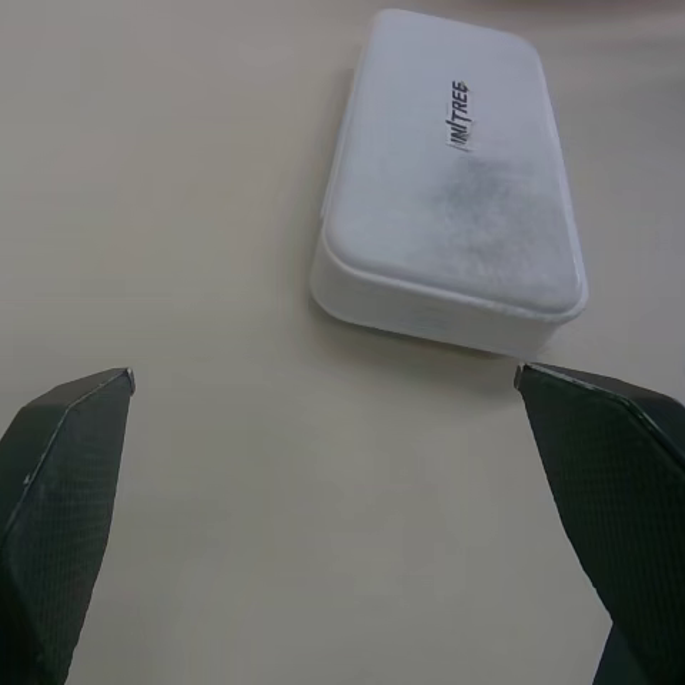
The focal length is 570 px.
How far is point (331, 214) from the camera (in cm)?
17.9
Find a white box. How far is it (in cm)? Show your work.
Location: (450, 183)
Edges: (333, 158), (571, 206)
Span in pixels = √((571 - 333)² + (206 - 158)²) = 243 px
True span ≈ 8.3 cm
Depth = focal length × true span / span in pixels = 570 × 8.3 / 243 = 19.5 cm
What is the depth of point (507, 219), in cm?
18.3
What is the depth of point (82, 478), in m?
0.074
